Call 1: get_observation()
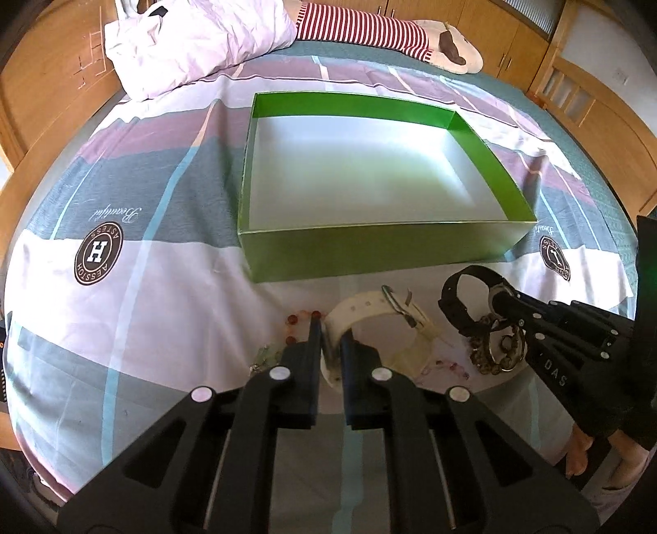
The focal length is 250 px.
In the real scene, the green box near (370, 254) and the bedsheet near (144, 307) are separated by 198 millimeters, point to point.
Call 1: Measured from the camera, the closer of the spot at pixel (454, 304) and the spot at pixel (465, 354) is the spot at pixel (454, 304).
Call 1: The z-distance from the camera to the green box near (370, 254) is 190 millimeters.
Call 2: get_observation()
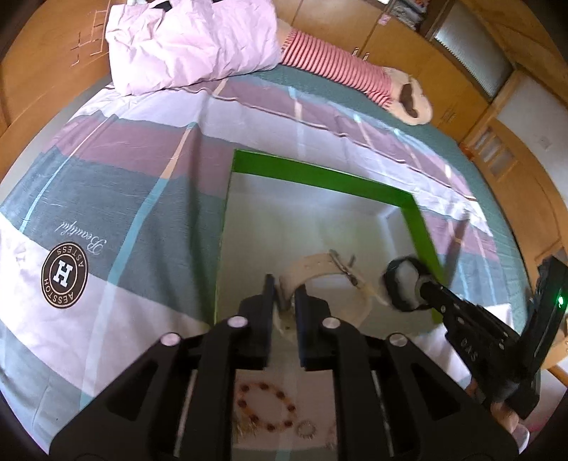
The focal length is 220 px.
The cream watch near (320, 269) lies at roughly 115 millimeters from the camera.
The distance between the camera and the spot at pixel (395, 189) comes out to 289 millimeters.
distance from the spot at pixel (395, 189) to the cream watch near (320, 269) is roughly 239 millimeters
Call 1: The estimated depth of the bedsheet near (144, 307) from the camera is 176 millimeters.
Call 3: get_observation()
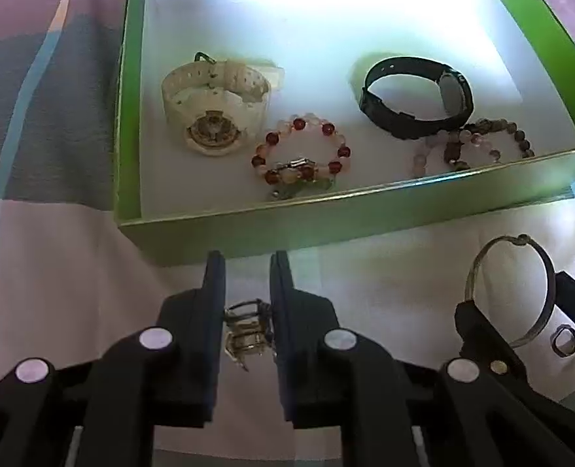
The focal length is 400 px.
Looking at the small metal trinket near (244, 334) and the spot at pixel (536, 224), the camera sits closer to the small metal trinket near (244, 334).
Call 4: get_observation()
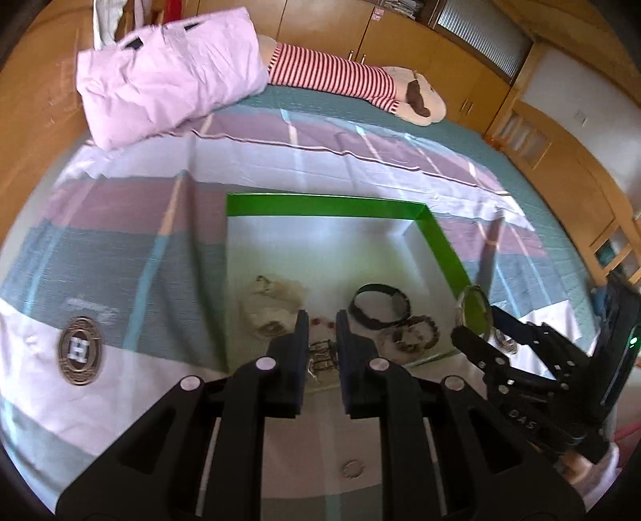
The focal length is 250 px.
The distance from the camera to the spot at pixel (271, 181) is 387 millimeters.
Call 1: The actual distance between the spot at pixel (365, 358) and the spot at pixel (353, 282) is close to 130 millimeters.
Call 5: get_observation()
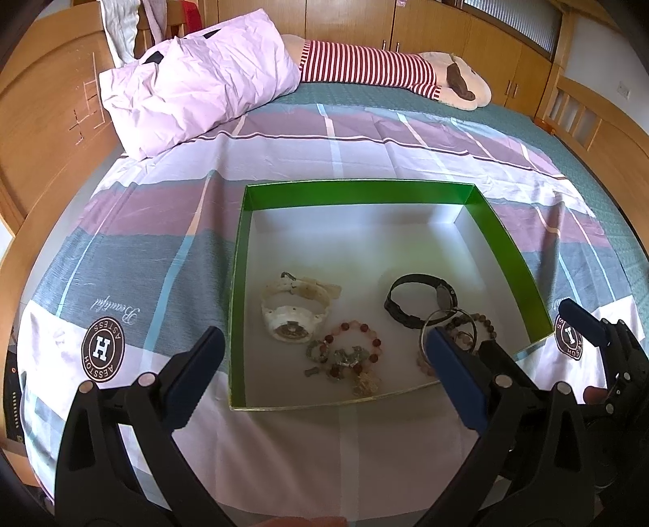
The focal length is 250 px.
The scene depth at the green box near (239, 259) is 194 millimeters.
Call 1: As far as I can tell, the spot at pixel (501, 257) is 249 millimeters from the camera.
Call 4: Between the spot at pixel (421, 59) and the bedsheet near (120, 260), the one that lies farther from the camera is the spot at pixel (421, 59).
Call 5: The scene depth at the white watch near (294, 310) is 192 millimeters.
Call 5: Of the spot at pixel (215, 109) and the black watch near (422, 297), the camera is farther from the spot at pixel (215, 109).
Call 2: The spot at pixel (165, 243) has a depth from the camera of 214 millimeters.
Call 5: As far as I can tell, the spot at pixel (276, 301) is 221 millimeters from the camera.
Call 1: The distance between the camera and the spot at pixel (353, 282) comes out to 214 millimeters.
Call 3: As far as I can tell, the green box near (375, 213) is 180 millimeters from the camera.
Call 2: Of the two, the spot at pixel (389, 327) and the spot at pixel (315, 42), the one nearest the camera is the spot at pixel (389, 327).
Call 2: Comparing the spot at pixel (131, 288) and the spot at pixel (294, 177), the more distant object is the spot at pixel (294, 177).
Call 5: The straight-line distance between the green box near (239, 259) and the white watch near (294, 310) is 60 millimeters.
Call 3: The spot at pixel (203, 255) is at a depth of 199 millimeters.
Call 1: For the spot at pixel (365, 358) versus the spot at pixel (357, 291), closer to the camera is the spot at pixel (365, 358).
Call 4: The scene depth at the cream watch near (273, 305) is 232 millimeters.
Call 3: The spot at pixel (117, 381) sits 66 millimeters from the camera.
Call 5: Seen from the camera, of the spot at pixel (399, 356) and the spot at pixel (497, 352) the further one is the spot at pixel (399, 356).
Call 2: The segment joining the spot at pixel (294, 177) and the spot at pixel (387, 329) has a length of 228 millimeters.
